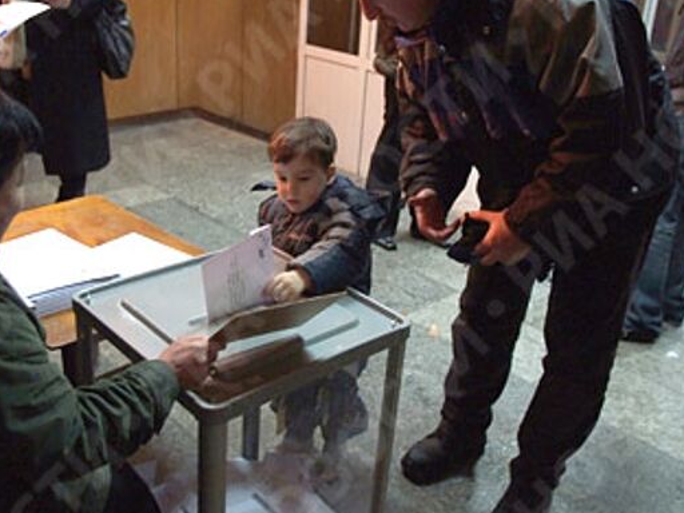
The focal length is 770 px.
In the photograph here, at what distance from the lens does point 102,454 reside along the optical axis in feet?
3.49

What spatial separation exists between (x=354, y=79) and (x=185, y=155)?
1.05 m

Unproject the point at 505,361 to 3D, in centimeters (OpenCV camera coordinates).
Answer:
(40, 25, 192)

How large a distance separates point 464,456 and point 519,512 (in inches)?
9.6

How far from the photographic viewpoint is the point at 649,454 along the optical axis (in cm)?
220

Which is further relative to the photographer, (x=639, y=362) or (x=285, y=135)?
(x=639, y=362)

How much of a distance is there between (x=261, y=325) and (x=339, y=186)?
55 cm

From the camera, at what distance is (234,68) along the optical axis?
16.8ft

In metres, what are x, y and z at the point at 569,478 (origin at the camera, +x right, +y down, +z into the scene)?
(0.59, 0.58, 2.09)

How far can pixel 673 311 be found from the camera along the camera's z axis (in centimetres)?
291

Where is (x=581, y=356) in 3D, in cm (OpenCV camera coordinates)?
(51, 21, 168)

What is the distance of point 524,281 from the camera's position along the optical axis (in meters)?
1.81

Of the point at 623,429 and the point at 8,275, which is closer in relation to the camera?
the point at 8,275

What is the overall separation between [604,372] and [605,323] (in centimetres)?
12

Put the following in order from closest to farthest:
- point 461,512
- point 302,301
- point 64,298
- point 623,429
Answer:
point 302,301 → point 64,298 → point 461,512 → point 623,429

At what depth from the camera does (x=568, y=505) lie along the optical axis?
6.52 feet

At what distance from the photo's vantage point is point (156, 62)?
4.77 m

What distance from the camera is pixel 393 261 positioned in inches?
127

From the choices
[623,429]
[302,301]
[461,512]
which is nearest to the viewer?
[302,301]

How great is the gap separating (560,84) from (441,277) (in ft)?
5.92

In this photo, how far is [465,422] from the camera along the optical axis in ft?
6.57

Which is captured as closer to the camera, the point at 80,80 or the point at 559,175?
the point at 559,175

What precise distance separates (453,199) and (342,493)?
715 mm
